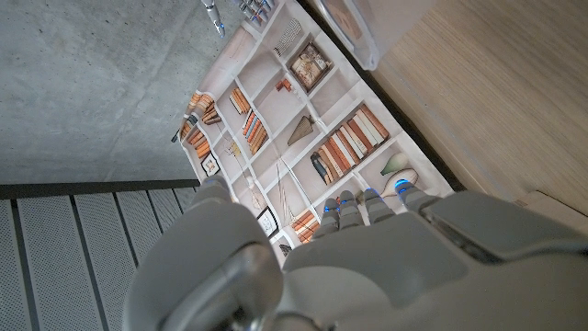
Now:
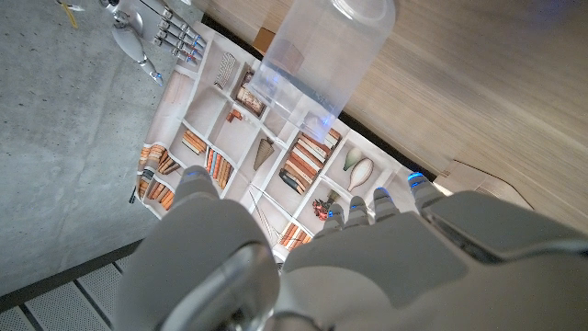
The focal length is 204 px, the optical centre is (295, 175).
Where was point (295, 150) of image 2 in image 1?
[334, 136]
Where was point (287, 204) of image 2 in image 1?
[309, 190]
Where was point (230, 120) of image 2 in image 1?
[278, 89]
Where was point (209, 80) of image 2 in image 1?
[270, 44]
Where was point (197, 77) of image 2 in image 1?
[259, 38]
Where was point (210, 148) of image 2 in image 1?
[253, 111]
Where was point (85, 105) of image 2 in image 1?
[157, 38]
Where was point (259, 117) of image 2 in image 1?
[308, 93]
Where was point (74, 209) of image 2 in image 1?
[128, 131]
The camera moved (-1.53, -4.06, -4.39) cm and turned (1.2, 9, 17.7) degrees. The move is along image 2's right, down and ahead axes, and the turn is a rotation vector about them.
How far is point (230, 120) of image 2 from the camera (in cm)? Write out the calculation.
Match in image 1: (278, 89)
Lens distortion: small, but non-square pixels can throw off triangulation
Depth: about 86.0 cm
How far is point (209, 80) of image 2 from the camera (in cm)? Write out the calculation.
Match in image 1: (270, 44)
Lens distortion: small, but non-square pixels can throw off triangulation
Depth: about 88.9 cm
